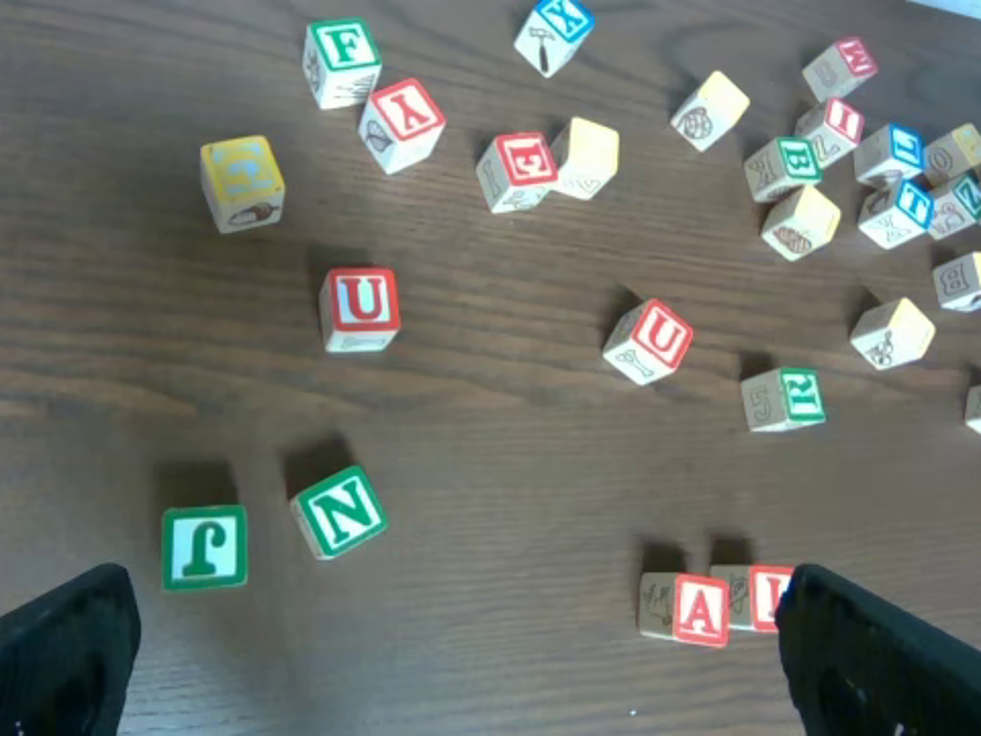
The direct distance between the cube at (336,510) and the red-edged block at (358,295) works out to 9.5 cm.
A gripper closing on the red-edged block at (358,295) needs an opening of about 3.5 cm.
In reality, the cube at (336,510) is 3.3 cm wide.
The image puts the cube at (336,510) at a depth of 27.0 cm.
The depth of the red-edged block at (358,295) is 29.9 cm.
